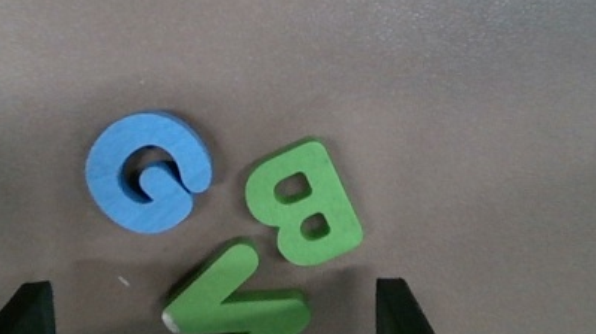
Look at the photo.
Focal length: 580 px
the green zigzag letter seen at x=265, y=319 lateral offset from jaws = 1.4 centimetres right
